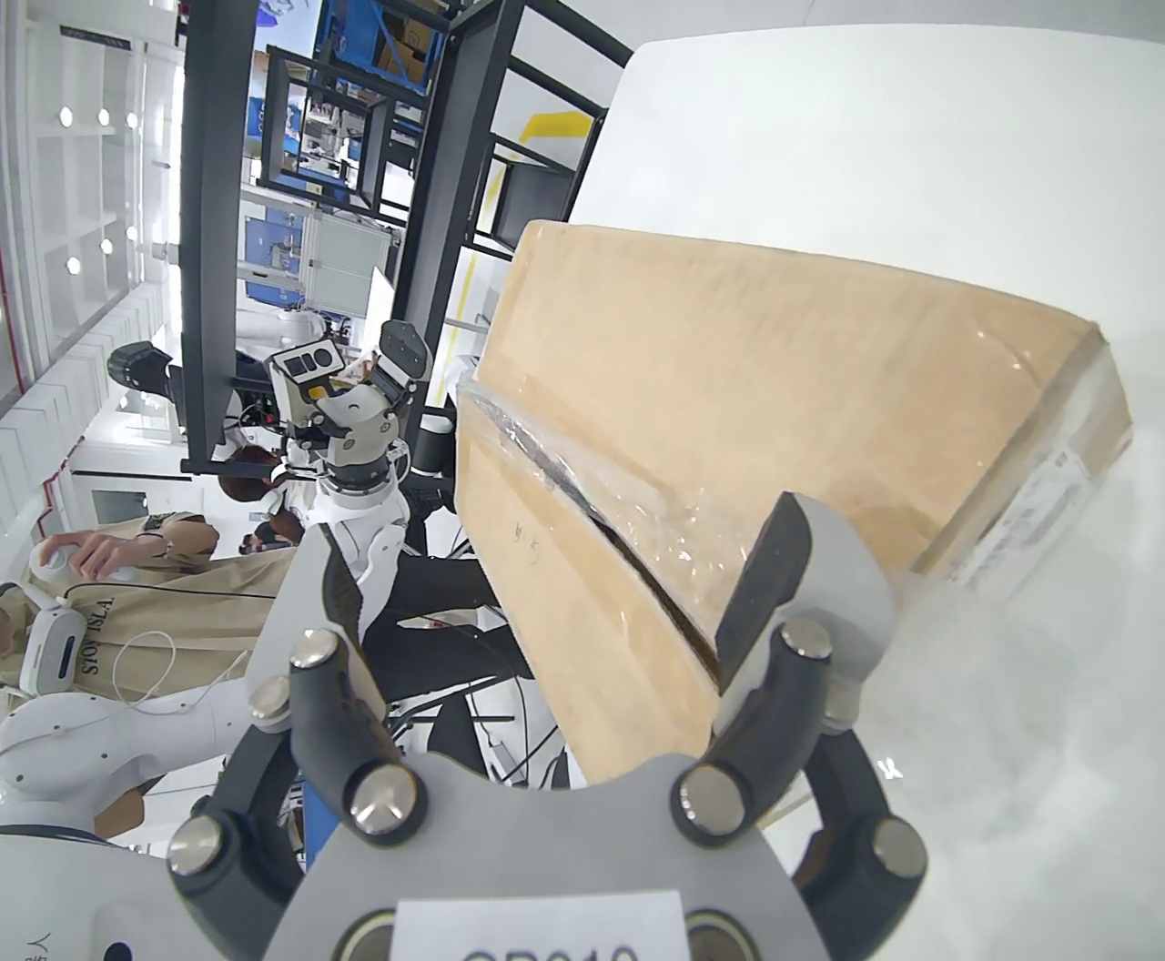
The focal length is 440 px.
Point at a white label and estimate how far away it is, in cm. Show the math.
Location: (604, 925)
Edges: (394, 925), (684, 925)
Span in the image = 684 - 394 = 290 px
Real span ~ 3.2 cm
Distance = focal length * real span / span in the image = 440 * 3.2 / 290 = 4.9 cm
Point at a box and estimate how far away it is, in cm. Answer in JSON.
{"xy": [689, 381], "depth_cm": 16.1}
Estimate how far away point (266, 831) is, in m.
0.066
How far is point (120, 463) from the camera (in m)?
3.833
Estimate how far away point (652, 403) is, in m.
0.177
